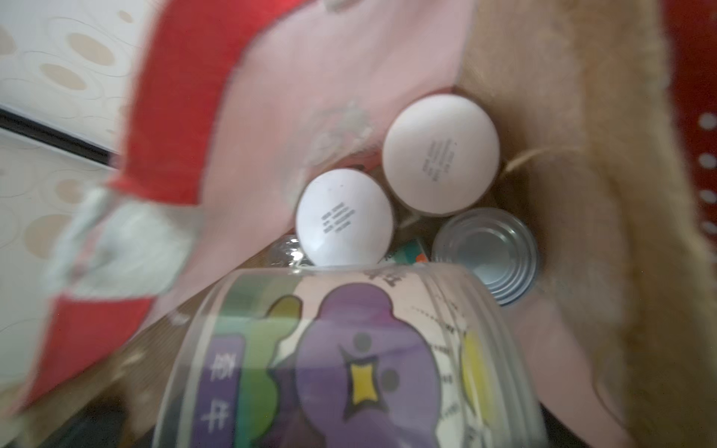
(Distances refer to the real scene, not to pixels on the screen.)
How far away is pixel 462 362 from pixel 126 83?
0.707 m

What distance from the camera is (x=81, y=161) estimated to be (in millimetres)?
650

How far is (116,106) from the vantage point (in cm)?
54.3

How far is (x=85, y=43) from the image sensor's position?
1.375 feet

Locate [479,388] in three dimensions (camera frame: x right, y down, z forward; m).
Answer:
(0.021, 0.026, 0.042)

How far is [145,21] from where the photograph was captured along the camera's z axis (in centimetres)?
39.2

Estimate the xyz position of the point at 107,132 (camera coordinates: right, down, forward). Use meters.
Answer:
(-0.616, -0.206, 0.617)

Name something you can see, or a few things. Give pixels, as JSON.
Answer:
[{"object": "flower-lidded seed jar", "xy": [365, 364]}]

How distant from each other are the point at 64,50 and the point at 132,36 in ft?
0.434

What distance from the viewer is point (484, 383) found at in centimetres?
4.2

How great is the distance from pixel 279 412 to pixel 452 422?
3.6 centimetres

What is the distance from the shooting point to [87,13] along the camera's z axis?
0.379 metres

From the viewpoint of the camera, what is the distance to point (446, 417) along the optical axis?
50 millimetres

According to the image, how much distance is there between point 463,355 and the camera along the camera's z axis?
0.043 m

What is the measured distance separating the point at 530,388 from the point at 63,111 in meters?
0.879
